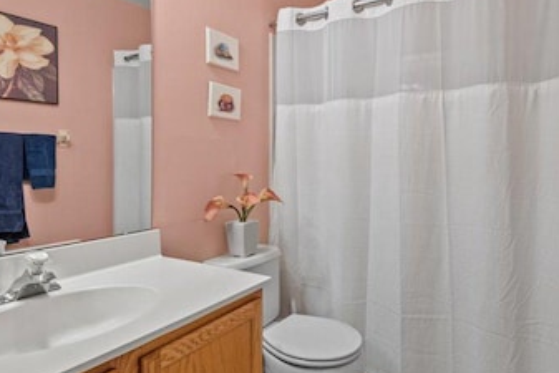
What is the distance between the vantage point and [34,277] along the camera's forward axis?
1.12 meters

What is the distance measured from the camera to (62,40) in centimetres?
124

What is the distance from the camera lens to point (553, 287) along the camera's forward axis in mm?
1486

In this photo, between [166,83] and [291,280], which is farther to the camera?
[291,280]

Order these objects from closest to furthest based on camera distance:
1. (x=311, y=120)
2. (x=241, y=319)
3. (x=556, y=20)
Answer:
(x=241, y=319), (x=556, y=20), (x=311, y=120)

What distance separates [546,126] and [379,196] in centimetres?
74

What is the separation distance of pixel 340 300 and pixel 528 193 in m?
0.99

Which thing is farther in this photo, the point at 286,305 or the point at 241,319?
the point at 286,305

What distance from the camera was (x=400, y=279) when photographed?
180cm

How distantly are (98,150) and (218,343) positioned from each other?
2.48 feet

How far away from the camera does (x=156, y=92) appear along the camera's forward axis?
1.53m

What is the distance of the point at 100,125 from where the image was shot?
1352 millimetres

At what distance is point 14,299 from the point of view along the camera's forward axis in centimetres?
108

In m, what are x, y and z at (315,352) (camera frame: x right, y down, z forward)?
(0.15, 0.62, 1.54)

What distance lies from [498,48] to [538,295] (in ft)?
3.27

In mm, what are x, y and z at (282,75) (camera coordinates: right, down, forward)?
(27, -620, 2097)

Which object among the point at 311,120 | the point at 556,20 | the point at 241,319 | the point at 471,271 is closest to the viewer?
the point at 241,319

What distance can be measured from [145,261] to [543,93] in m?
1.64

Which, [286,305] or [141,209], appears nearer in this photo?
[141,209]

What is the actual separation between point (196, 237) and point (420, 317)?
41.8 inches

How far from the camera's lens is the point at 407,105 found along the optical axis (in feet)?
5.62

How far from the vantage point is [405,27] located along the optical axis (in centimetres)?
171

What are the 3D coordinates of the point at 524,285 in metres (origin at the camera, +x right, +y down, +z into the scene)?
(1.00, 0.39, 1.56)
